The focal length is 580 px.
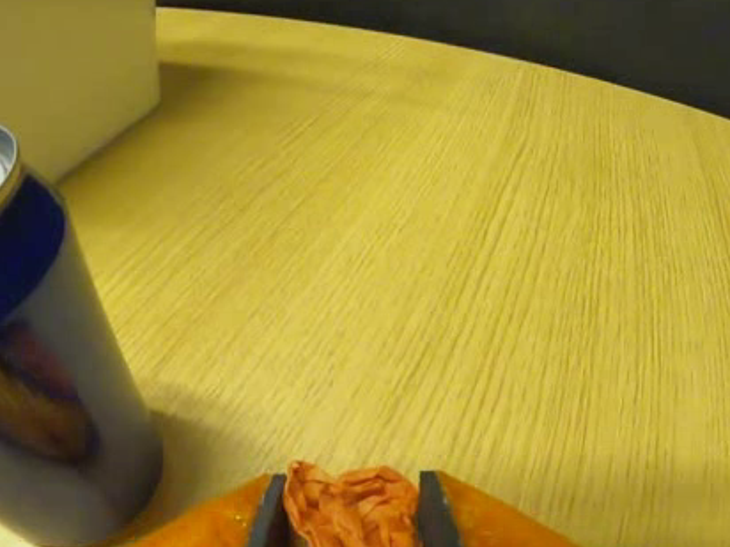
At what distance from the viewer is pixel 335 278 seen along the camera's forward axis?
223 mm

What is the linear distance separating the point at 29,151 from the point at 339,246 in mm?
157

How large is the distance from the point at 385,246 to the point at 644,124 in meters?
0.27

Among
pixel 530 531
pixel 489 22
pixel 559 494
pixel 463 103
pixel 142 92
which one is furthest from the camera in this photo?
pixel 489 22

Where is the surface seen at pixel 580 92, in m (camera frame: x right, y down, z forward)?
(0.166, -0.159, 0.411)

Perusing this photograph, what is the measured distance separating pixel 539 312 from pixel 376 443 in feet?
0.29

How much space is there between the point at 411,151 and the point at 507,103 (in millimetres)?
115

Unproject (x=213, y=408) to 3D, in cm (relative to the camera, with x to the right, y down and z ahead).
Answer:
(-4.7, 4.7, 17.2)

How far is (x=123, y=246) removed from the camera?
0.23 m

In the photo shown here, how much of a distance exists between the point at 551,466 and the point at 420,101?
28.1 centimetres

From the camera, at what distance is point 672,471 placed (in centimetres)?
16.1

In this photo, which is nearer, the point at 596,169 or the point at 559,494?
the point at 559,494

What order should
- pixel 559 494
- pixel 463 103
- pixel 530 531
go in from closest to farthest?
pixel 530 531, pixel 559 494, pixel 463 103

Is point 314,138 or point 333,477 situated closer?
point 333,477

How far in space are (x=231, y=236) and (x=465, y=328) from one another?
0.345 feet

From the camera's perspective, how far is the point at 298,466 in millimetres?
149

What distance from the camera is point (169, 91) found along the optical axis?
356 mm

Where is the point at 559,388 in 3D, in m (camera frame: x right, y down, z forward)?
(0.066, 0.043, 0.187)

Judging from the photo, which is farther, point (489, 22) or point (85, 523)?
point (489, 22)

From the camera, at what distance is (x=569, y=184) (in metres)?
0.30

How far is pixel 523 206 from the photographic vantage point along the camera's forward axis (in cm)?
27.5

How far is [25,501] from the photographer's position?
0.11 m

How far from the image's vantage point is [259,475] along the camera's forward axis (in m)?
0.15
